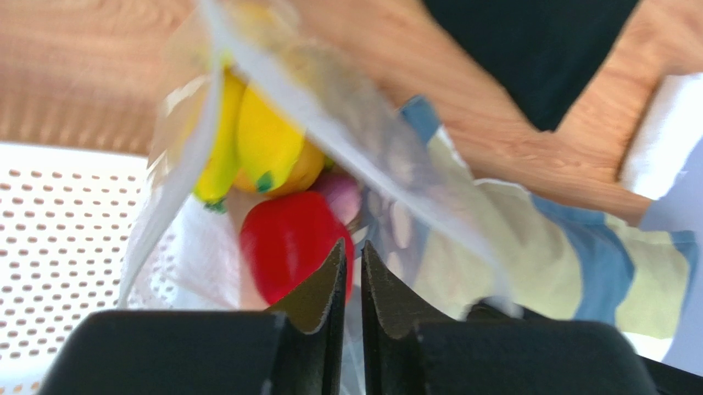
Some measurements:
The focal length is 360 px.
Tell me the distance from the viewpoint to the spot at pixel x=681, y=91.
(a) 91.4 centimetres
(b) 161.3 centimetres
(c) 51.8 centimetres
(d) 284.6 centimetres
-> c
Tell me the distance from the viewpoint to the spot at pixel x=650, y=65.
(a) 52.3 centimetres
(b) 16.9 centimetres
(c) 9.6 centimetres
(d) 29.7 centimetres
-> a
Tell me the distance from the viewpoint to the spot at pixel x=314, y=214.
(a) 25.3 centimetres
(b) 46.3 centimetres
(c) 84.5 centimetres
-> a
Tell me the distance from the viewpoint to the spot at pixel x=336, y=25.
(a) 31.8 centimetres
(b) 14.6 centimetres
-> a
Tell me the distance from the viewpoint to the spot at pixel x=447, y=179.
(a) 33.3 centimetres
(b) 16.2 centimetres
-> a
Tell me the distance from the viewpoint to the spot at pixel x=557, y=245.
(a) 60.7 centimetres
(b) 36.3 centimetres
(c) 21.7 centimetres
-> b
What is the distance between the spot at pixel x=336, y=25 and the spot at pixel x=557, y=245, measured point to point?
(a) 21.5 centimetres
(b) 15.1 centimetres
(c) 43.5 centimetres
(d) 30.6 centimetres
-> d
